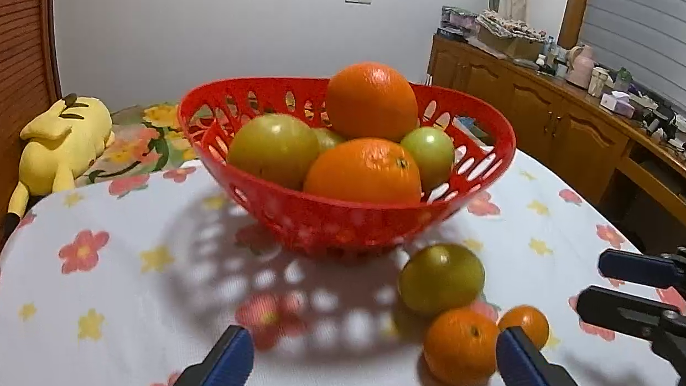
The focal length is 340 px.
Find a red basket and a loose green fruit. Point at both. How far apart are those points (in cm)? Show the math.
Red basket: pixel (325, 224), depth ≈ 17.1 cm
Loose green fruit: pixel (441, 279), depth ≈ 19.2 cm
Offset across the image ≈ 7.0 cm
Depth offset = 19.2 − 17.1 = 2.1 cm
Total distance = √(offset across the image² + depth offset²) = √(7.0² + 2.1²) = 7.3 cm
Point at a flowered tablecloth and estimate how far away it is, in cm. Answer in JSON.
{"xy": [104, 312], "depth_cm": 17.1}
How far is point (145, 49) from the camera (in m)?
1.366
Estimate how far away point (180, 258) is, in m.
0.222
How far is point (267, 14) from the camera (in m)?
1.568
